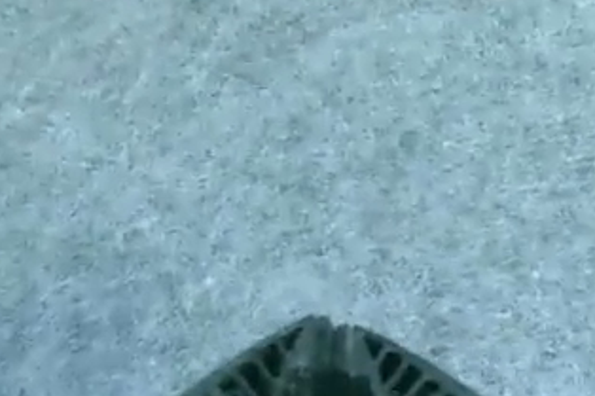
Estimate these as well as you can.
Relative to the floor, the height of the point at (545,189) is 0.0cm.
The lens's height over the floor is 21.8cm.
